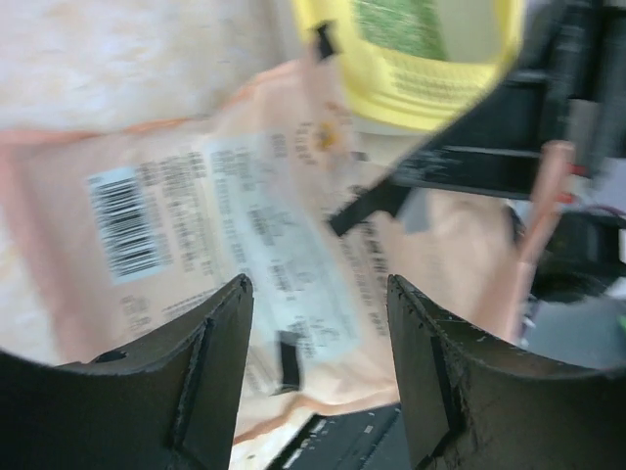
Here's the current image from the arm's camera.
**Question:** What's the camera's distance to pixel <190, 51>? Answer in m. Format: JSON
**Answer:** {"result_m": 0.336}

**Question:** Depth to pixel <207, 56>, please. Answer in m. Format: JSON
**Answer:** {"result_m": 0.344}

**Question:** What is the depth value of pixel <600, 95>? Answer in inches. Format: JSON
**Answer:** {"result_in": 6.8}

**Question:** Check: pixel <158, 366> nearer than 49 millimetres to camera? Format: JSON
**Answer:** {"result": false}

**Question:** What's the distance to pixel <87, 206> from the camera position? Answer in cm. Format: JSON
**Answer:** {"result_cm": 24.9}

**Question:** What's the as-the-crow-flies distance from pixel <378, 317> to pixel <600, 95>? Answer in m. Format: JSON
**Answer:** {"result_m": 0.192}

